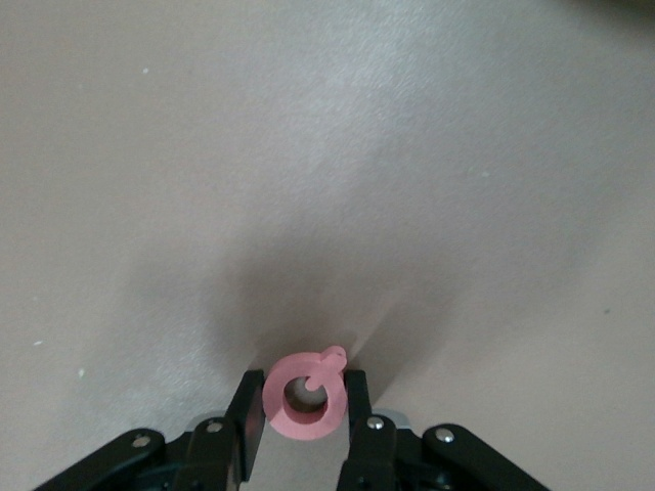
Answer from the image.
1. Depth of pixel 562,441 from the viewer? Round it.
16 cm.
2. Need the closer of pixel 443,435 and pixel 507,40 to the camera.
Pixel 443,435.
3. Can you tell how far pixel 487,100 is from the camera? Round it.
15 cm.
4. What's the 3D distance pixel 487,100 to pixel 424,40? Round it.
3 cm.
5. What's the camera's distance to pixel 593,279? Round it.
16 cm.
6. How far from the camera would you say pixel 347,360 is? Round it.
16 cm.
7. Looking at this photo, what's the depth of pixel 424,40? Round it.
15 cm.
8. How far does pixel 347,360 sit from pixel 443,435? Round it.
6 cm.
